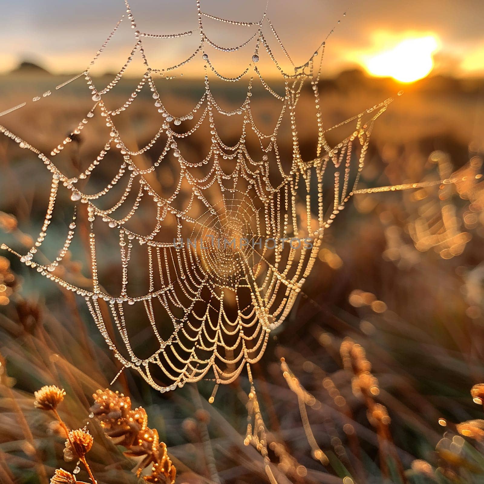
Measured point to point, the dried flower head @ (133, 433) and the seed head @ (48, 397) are 4.0 cm apart.
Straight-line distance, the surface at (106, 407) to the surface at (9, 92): 19.0 cm.
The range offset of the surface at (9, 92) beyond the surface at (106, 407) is 6.9 cm.
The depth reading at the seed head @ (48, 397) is 18.4 cm.
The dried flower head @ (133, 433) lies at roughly 18.0 cm from the camera.
